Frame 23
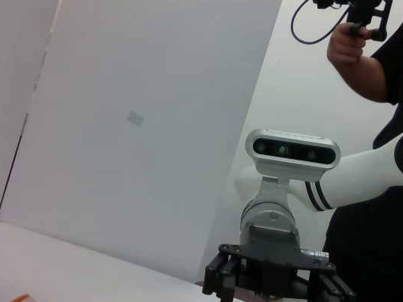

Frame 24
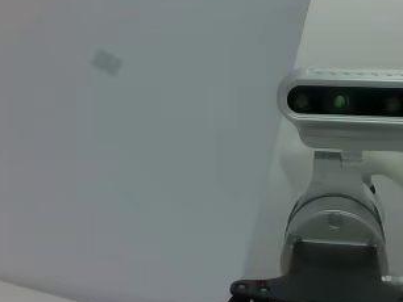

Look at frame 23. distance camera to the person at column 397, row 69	38.4 inches
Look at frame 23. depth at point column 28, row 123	37.0 inches
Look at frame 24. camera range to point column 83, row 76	36.1 inches
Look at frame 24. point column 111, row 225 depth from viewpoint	36.5 inches
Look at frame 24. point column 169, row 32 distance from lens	35.5 inches
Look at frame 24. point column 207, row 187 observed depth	35.8 inches
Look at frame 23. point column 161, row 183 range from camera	35.9 inches
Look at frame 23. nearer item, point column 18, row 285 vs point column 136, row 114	point column 18, row 285
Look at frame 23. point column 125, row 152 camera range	36.2 inches
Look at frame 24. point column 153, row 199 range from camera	36.1 inches
